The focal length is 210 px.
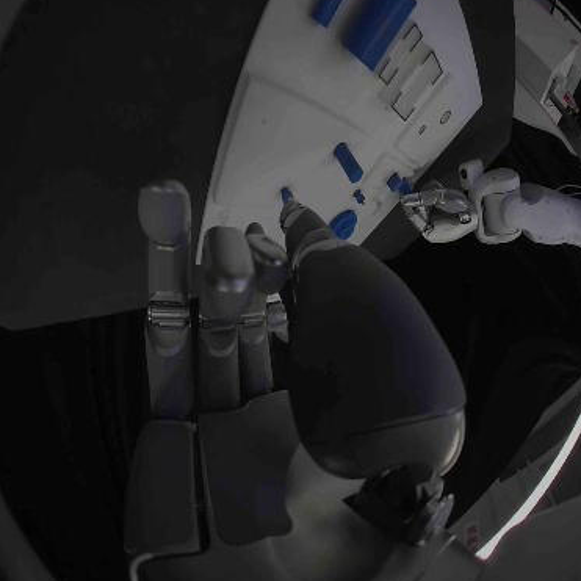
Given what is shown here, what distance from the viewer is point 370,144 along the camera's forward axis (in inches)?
9.12

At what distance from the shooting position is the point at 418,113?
20.4cm

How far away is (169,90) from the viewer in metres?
0.109

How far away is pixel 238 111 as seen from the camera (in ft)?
0.432

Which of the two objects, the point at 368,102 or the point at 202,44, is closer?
the point at 202,44

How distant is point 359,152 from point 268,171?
11.7 cm

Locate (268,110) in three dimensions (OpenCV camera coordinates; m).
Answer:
(-0.019, -0.112, 0.140)

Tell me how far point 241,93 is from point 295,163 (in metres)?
0.086

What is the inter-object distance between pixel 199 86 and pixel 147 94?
0.127 feet

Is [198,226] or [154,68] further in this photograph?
[198,226]

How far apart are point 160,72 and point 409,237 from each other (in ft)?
2.524

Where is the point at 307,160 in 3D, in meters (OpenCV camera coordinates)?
(0.017, -0.109, 0.202)

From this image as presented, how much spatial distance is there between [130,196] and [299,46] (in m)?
0.180

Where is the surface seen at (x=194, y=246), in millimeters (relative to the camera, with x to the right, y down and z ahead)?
(-120, -42, 247)

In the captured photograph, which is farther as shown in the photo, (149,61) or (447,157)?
(447,157)

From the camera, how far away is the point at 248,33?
3.93 inches

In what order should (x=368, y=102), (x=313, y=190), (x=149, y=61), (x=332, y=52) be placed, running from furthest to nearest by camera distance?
(x=313, y=190), (x=368, y=102), (x=332, y=52), (x=149, y=61)

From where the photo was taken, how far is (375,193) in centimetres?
33.2

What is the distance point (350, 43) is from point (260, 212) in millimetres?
178

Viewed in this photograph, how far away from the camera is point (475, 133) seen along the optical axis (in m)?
0.297

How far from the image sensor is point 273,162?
185mm

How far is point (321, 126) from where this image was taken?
173mm

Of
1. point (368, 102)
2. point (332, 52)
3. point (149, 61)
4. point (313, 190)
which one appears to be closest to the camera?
point (149, 61)
